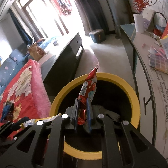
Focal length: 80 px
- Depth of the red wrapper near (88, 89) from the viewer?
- around 14 centimetres
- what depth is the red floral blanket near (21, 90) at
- around 30 centimetres
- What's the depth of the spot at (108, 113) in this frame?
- around 35 centimetres
